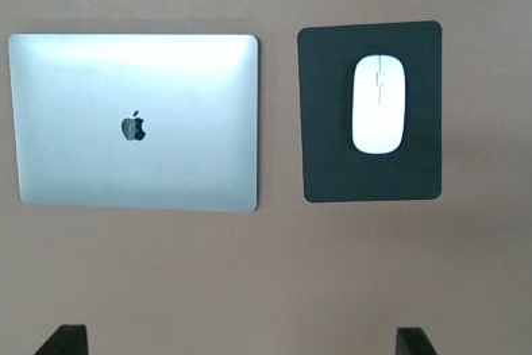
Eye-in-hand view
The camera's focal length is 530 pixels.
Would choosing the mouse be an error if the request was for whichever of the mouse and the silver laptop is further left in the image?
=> Yes.
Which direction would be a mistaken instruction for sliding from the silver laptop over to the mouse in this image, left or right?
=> Left.
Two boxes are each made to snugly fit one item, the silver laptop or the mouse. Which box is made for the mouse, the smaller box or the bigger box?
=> The smaller box.
